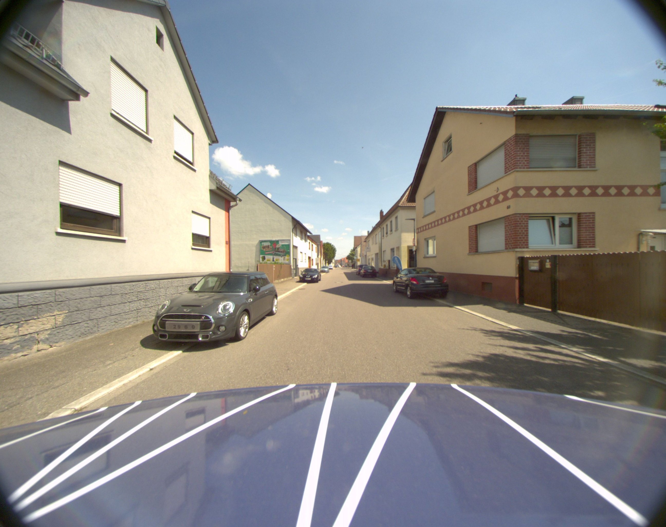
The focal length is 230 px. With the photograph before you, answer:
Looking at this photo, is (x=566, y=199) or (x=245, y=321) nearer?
(x=245, y=321)

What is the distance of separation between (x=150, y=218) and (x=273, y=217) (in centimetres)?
2144

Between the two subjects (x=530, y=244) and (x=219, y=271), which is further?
(x=219, y=271)

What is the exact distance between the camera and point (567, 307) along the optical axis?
6487 mm

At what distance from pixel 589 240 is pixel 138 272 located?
14.4m

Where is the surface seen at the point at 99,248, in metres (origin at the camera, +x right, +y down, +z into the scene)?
(-5.18, -0.39, 5.16)

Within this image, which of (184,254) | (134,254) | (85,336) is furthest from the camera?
(184,254)

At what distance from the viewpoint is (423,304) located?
32.5 ft

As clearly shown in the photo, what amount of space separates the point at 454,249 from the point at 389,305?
18.0ft

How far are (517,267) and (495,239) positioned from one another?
5.47ft

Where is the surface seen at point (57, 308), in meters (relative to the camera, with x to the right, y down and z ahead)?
(-5.14, 0.78, 4.35)

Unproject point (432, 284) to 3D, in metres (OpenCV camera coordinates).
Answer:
(4.22, 0.78, 10.04)

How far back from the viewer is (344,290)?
49.7 feet

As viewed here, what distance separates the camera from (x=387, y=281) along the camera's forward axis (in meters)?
22.0

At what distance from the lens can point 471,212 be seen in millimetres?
10737

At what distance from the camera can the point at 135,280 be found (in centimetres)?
609

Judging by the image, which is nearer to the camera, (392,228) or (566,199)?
(566,199)

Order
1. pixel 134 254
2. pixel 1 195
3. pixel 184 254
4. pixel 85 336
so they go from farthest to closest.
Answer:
pixel 184 254, pixel 134 254, pixel 85 336, pixel 1 195

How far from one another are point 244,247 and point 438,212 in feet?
71.6

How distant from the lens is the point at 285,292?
1440 cm

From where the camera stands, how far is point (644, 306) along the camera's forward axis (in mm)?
4859

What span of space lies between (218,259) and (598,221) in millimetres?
14600

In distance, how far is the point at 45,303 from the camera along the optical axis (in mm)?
4140
